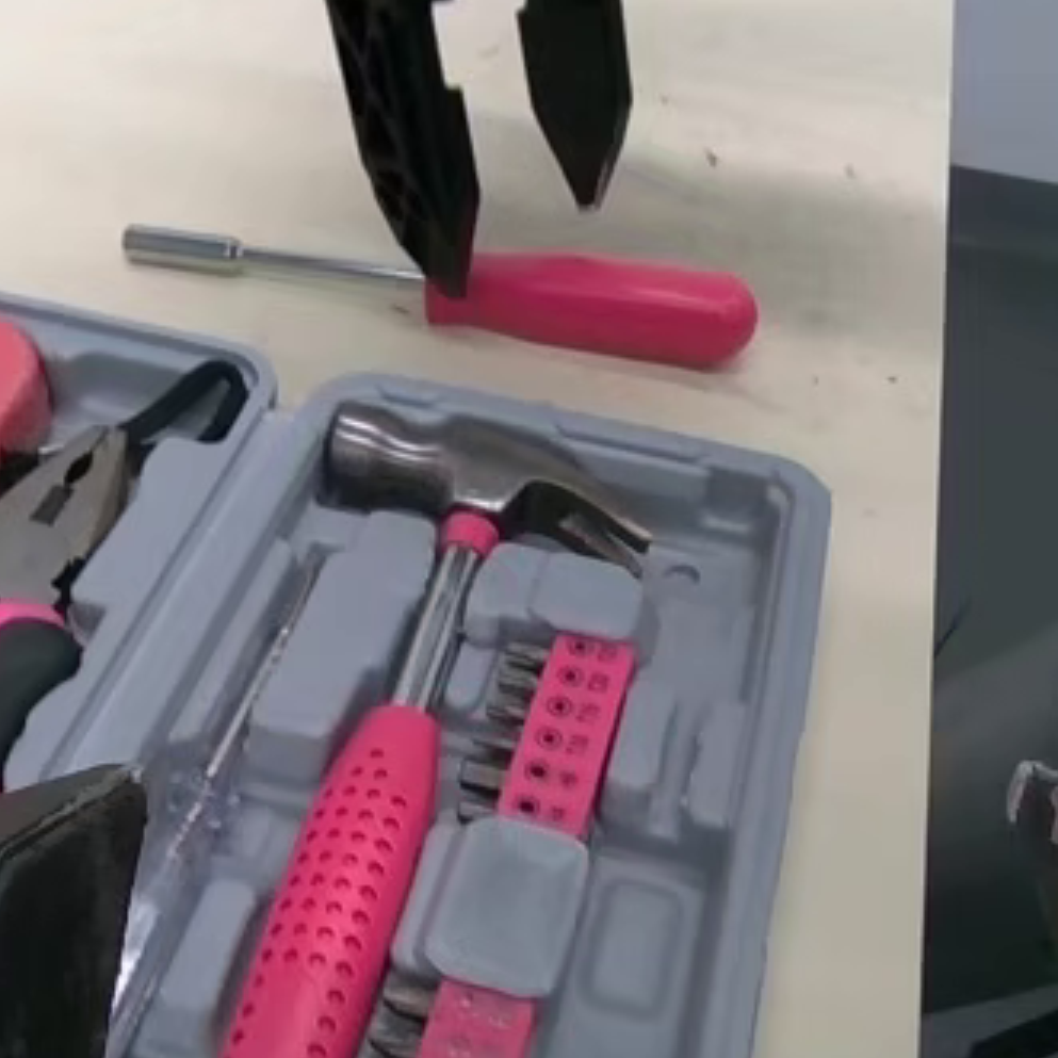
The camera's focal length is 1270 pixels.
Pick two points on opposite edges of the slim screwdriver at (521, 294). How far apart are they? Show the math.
Actual span ≈ 17.7 cm
Edges: (122, 237), (752, 327)
Apparent span = √((752 − 122)² + (327 − 237)²) = 636 px
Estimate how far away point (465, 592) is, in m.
0.260
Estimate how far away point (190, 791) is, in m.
0.229
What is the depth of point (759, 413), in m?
0.321
